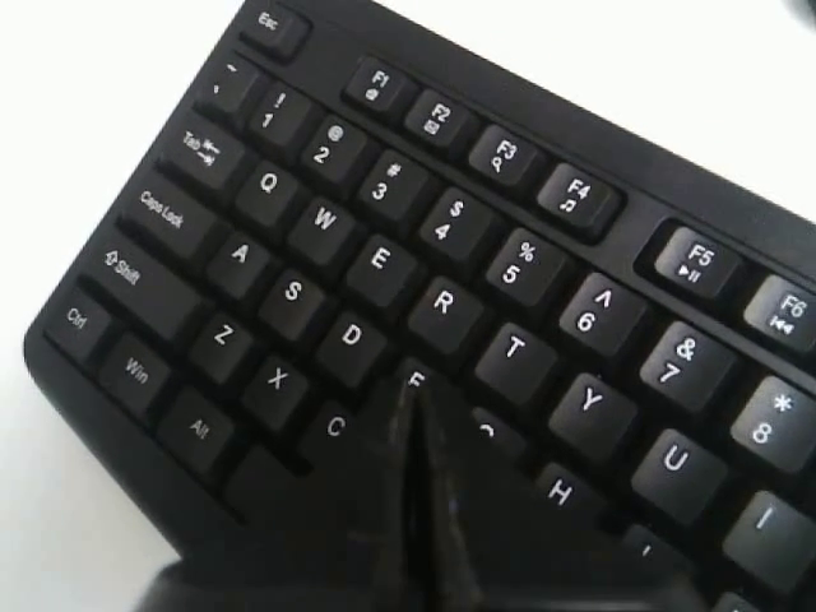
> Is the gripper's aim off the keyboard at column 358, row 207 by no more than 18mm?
No
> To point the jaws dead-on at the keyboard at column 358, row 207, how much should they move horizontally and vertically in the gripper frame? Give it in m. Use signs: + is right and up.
(-0.013, 0.036)
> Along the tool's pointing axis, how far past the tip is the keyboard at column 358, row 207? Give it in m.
0.053
